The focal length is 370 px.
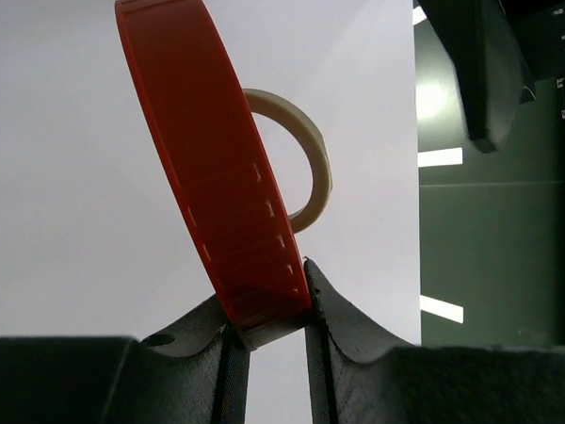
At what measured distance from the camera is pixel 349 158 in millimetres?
758

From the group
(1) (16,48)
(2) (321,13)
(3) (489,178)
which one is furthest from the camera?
(3) (489,178)

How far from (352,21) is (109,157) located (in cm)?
53.5

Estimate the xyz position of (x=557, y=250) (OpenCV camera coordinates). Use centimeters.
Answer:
(99.2, 13.7, 130.1)

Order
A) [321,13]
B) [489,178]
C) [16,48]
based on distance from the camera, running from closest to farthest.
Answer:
[16,48]
[321,13]
[489,178]

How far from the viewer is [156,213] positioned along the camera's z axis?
639 millimetres

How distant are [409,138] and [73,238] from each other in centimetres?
68.0

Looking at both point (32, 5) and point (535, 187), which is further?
point (535, 187)

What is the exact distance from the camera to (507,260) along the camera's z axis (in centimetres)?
126.4

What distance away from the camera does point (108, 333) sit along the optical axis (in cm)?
61.0

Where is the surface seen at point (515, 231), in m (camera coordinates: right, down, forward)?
(0.802, 0.066, 1.248)

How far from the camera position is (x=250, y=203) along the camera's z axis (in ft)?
0.276

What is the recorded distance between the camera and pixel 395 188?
0.802m

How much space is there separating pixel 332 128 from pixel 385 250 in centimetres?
28.6

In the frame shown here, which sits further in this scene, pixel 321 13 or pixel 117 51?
pixel 321 13

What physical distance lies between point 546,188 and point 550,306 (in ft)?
1.458

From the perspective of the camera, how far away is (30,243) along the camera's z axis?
1.865ft

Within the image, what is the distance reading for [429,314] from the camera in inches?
51.20

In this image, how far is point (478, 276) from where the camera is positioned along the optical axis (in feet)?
4.131

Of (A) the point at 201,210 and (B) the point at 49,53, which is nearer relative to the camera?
(A) the point at 201,210

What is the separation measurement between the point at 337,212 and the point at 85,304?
485mm

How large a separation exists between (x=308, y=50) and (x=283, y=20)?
0.231 feet

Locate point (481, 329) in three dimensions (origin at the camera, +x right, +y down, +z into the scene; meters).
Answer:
(0.713, 0.420, 1.298)
